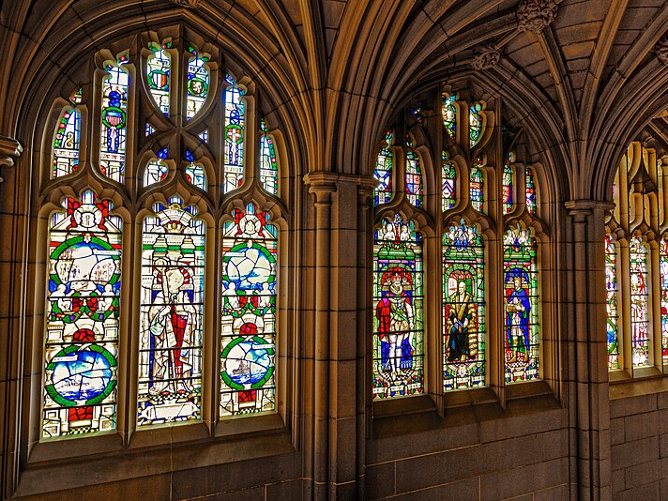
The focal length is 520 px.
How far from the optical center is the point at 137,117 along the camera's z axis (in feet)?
14.4

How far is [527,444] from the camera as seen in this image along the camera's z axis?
5.76 meters

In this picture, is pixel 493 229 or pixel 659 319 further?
pixel 659 319

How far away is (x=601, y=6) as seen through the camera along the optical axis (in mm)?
5031

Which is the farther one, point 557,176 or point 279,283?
point 557,176

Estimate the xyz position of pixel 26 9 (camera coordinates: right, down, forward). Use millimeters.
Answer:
(-2185, -1712, 3765)

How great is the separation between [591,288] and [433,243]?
6.95 ft

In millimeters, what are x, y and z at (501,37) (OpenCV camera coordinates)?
(1749, -2227, 5423)

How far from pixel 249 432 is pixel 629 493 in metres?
4.94

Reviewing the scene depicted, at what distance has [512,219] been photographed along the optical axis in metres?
6.10

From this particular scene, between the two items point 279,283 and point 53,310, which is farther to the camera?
point 279,283

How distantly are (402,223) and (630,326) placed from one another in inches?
145

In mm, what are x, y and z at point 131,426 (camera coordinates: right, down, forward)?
(-1607, 1400, 4193)

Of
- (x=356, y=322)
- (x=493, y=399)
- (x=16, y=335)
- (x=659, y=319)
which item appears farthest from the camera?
(x=659, y=319)

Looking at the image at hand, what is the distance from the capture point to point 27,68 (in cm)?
386

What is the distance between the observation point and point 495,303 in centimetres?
584

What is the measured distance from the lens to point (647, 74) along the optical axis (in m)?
5.75

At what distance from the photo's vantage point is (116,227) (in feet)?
14.2

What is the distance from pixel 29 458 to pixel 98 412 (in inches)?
21.0

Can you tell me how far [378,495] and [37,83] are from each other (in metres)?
4.53

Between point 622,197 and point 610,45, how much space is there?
2506 mm

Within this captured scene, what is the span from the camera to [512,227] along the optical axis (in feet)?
20.2

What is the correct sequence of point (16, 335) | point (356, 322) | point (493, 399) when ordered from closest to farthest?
point (16, 335), point (356, 322), point (493, 399)
